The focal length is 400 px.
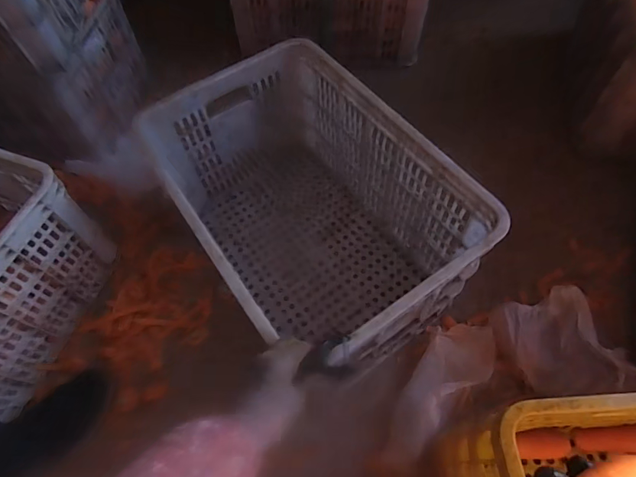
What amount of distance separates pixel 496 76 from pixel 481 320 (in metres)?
0.754

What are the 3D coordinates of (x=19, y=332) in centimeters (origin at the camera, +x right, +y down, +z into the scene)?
(-46.4, 14.6, 62.5)

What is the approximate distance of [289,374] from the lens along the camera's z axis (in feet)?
1.294

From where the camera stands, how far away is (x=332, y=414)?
664 mm

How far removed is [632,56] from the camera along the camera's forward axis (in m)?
0.793

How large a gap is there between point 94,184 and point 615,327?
42.37 inches

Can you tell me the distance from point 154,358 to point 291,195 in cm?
42.3

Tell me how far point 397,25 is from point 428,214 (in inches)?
23.46

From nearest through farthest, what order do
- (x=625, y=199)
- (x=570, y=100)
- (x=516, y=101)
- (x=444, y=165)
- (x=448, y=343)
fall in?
(x=444, y=165), (x=448, y=343), (x=625, y=199), (x=570, y=100), (x=516, y=101)

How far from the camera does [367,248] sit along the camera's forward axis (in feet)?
2.659

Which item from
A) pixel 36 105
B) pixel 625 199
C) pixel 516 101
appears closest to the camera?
pixel 36 105

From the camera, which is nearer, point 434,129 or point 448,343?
point 448,343

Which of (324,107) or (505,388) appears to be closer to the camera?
(505,388)

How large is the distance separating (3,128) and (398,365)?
0.894m

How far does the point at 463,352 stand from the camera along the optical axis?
0.677m

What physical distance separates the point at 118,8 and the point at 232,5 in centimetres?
25.3

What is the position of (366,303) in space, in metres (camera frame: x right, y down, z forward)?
(0.091, 0.121, 0.752)

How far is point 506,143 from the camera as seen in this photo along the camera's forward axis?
3.403 ft

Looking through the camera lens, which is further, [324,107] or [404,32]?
[404,32]

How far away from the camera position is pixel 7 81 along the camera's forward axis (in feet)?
2.317

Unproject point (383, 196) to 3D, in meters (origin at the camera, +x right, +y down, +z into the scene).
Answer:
(0.127, -0.081, 0.778)

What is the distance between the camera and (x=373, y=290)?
764 mm

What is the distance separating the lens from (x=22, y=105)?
2.476 ft
